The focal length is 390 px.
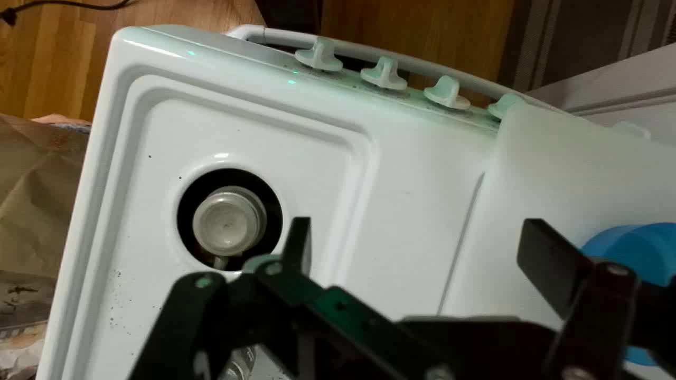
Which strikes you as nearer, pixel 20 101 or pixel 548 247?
pixel 548 247

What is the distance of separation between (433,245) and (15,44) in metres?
1.354

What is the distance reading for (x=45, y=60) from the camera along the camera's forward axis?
110.8 cm

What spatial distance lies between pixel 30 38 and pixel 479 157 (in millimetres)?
1336

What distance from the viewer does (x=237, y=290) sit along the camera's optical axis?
0.369 feet

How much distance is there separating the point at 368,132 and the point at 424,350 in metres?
0.236

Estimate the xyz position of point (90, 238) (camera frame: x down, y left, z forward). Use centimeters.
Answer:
(4.1, 21.8, 33.7)

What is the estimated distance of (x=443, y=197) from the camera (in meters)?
0.299

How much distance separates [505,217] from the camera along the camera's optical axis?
0.288 metres

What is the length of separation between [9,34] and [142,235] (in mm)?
1173

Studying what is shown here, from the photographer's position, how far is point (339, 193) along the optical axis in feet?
1.037

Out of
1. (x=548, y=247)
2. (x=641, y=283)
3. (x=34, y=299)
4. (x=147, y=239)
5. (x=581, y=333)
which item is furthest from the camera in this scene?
(x=34, y=299)

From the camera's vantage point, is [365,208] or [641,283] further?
[365,208]

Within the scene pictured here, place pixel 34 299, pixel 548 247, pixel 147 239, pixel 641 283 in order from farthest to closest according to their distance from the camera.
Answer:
pixel 34 299 > pixel 147 239 > pixel 548 247 > pixel 641 283

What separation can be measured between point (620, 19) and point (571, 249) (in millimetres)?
1212

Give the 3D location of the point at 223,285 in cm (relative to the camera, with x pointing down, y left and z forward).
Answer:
(2.6, 3.2, 10.7)

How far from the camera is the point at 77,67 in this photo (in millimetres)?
1112

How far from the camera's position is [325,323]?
86mm

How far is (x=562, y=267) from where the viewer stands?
5.06 inches

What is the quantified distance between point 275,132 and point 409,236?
136mm

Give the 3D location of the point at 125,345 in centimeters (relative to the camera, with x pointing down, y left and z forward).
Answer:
(15.1, 21.0, 38.0)

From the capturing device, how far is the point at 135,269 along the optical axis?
0.352 metres

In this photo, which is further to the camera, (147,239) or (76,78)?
(76,78)
